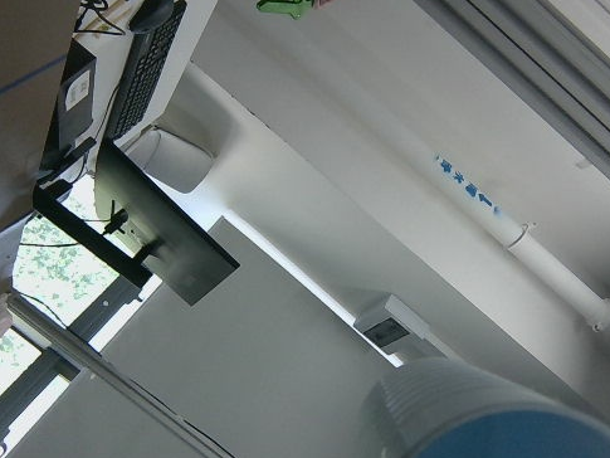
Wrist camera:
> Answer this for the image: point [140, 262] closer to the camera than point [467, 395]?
no
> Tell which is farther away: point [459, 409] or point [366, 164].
point [366, 164]
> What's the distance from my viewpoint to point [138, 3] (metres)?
~1.056 m
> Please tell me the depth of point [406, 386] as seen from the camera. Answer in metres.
~0.253 m
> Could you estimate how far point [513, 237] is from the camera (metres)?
~2.573 m
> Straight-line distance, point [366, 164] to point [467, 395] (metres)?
~2.334 m
